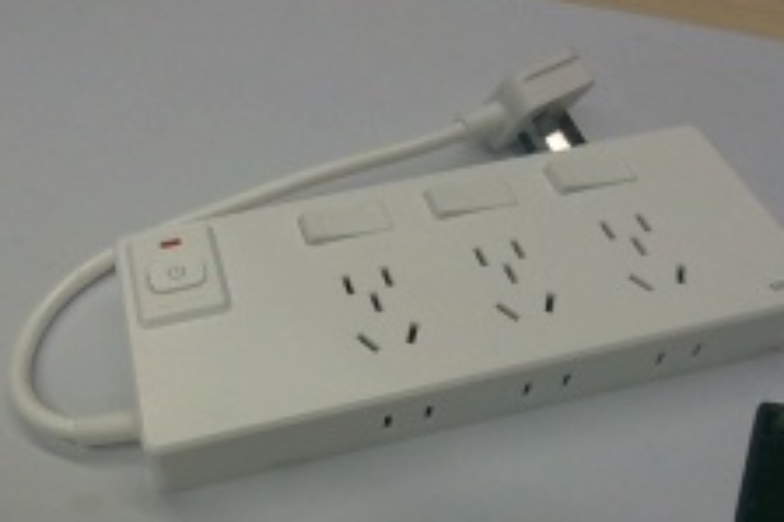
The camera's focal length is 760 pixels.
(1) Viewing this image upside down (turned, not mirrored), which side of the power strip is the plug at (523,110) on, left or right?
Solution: left
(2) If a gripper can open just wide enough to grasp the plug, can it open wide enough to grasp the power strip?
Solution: no
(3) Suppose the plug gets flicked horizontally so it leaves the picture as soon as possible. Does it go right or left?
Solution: right
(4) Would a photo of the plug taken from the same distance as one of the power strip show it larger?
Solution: no
